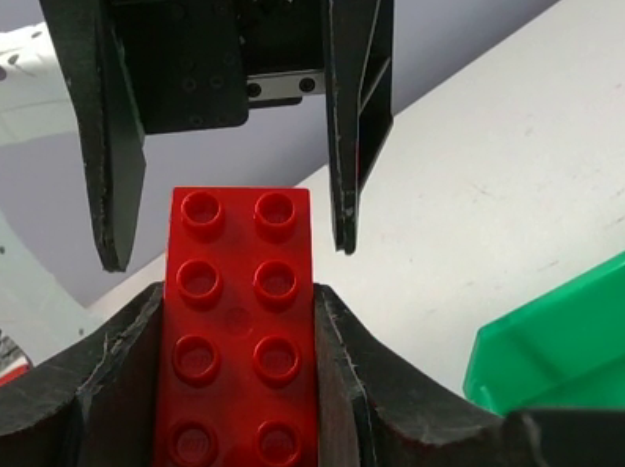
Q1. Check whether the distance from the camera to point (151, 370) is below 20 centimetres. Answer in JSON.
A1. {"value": true}

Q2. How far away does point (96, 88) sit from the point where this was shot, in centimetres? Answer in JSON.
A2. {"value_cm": 16.4}

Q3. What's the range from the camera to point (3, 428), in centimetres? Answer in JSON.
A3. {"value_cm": 6.2}

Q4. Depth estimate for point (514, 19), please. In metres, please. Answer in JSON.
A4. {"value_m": 0.728}

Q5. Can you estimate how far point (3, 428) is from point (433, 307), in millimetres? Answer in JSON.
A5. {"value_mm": 501}

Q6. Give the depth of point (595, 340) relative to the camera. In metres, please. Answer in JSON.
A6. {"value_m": 0.404}

